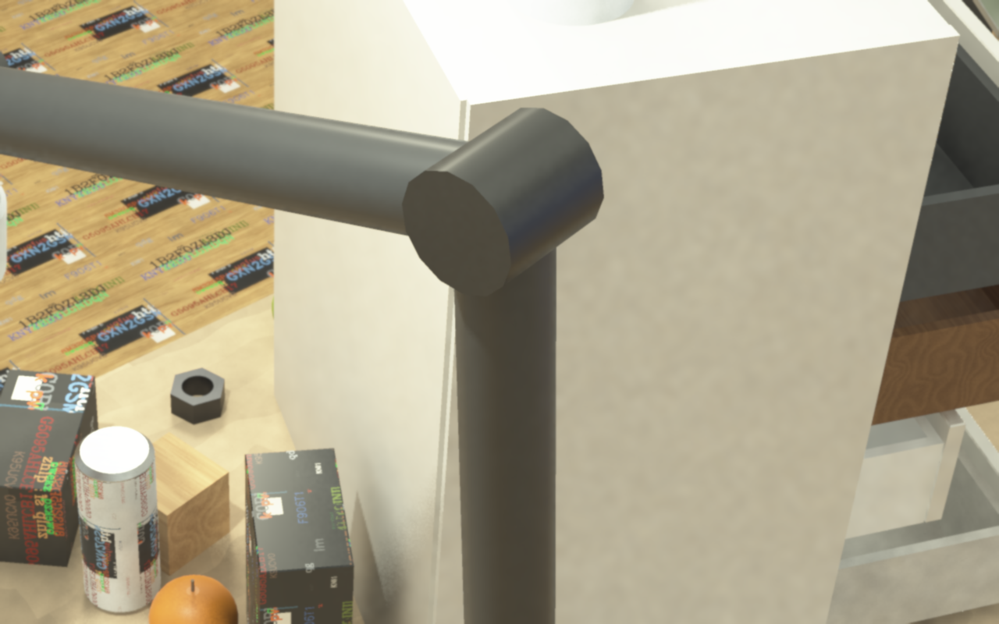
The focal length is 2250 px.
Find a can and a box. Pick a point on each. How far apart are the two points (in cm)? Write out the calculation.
Can: pixel (118, 519), depth ≈ 150.6 cm
Box: pixel (41, 463), depth ≈ 157.1 cm
Difference across the image ≈ 7.2 cm
Depth difference = 157.1 − 150.6 = 6.5 cm
Straight-line distance = √(difference across the image² + depth difference²) = √(7.2² + 6.5²) = 9.7 cm
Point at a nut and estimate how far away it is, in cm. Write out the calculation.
Position in the image: (197, 387)
Edges: (170, 396), (224, 396)
Apparent size = 224 − 170 = 54 px
Actual size ≈ 4.1 cm
Depth = focal length × actual size ÷ apparent size = 2250 × 4.1 ÷ 54 = 170.8 cm
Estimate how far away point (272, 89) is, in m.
3.75
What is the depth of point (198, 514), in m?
1.59
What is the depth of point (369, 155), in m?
0.98
